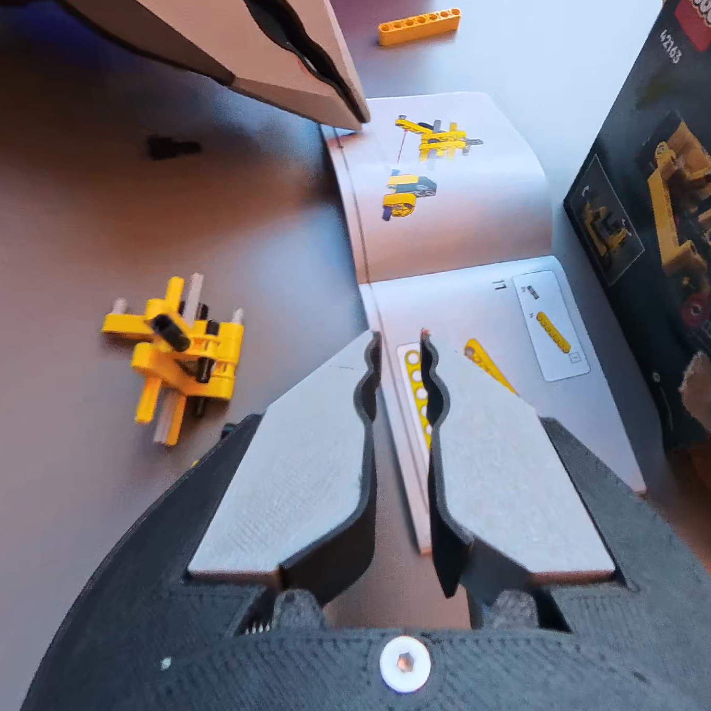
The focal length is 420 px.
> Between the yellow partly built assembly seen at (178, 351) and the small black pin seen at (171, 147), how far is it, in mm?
Roughly 127mm.
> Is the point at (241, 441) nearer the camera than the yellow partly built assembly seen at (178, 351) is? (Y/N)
Y.
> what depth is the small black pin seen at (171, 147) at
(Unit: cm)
It's 22.7cm away.
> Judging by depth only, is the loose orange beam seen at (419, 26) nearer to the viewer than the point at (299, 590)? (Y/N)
N.
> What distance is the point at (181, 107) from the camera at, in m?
Roughly 0.241m.
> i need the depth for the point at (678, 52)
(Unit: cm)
Its depth is about 13.2cm.
